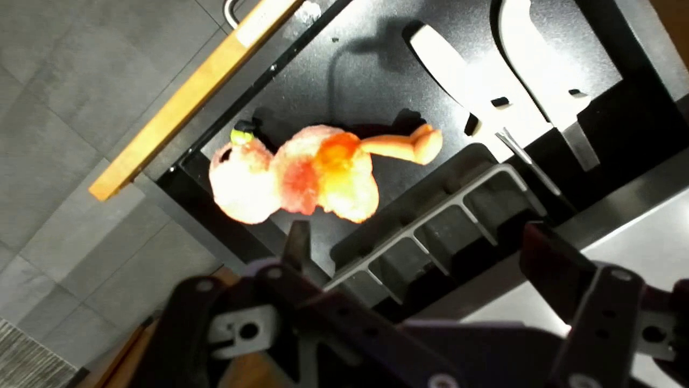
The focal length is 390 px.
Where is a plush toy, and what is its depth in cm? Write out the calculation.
Pixel: (316, 174)
Edge pixels: (325, 210), (326, 125)
Size in pixels = sqrt((326 - 325)^2 + (210 - 125)^2) = 85 px
True size: about 8.5 cm
Depth = focal length * true size / size in pixels = 390 * 8.5 / 85 = 39.0 cm
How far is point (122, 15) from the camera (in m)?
1.173
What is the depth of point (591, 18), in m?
0.359
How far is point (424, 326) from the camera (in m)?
0.099
